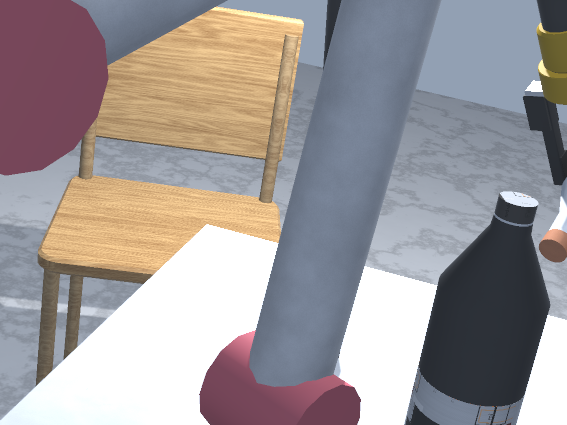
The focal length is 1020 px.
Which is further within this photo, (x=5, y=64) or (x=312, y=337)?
(x=312, y=337)

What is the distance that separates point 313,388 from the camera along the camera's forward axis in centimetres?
80.2

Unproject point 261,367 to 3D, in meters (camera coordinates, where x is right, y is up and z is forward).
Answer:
(-0.018, -0.124, 0.814)

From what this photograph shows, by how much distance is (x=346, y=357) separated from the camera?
112.7 centimetres

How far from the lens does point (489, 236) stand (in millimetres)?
765

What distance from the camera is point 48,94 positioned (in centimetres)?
50.1

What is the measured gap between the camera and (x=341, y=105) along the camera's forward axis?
74.7 centimetres

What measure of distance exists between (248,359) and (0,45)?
0.427 meters

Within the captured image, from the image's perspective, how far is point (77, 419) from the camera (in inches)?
37.26

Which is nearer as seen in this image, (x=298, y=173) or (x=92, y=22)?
(x=92, y=22)

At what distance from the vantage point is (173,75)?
6.741 feet

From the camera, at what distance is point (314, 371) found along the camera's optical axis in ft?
2.650

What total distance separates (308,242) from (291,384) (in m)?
0.119

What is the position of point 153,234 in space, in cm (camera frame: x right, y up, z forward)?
(-24.5, -4.1, 192.2)

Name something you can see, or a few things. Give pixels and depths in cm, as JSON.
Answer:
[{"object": "bottle", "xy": [478, 350], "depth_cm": 76.3}]

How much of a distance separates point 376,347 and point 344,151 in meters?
0.457

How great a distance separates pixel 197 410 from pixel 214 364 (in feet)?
0.528
